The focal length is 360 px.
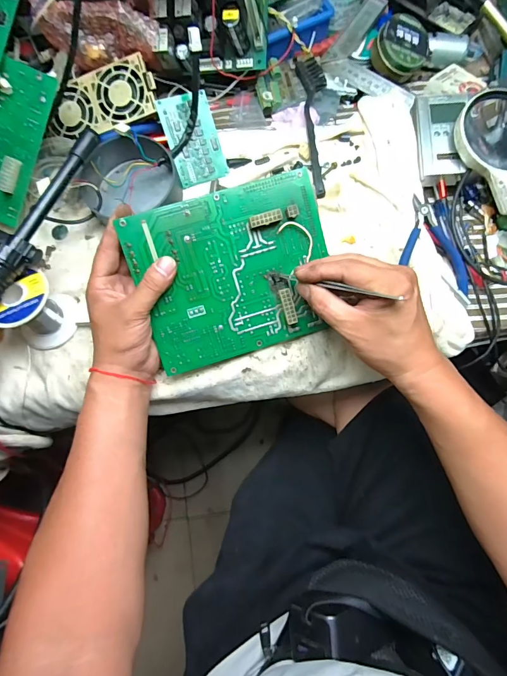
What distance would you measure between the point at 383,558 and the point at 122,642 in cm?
27.5

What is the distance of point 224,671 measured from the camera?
36.3cm

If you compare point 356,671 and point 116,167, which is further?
point 116,167

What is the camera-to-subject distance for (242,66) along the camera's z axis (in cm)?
42.8

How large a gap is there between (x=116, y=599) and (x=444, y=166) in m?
0.52

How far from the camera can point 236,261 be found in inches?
14.04

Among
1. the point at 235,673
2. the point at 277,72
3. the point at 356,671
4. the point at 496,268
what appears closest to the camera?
the point at 356,671

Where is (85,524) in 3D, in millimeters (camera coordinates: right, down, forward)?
(-133, 148, 287)

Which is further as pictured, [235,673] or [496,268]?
[496,268]

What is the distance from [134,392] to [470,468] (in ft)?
0.98

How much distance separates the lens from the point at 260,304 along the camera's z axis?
36.7 cm

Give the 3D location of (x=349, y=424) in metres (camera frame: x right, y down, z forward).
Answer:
(0.122, 0.110, 0.460)

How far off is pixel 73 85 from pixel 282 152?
25.0 centimetres

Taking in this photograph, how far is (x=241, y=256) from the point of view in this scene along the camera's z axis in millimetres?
356

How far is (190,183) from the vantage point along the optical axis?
436 mm

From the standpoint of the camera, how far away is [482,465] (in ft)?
0.94

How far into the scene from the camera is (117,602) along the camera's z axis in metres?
0.27

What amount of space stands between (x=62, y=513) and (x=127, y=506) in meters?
0.05

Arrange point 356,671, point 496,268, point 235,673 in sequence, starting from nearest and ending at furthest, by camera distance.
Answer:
point 356,671 < point 235,673 < point 496,268

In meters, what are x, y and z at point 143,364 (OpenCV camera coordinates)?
(-0.107, 0.025, 0.350)

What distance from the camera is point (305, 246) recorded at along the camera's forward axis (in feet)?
1.18

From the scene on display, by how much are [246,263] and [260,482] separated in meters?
0.28

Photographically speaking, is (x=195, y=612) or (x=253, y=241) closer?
(x=253, y=241)
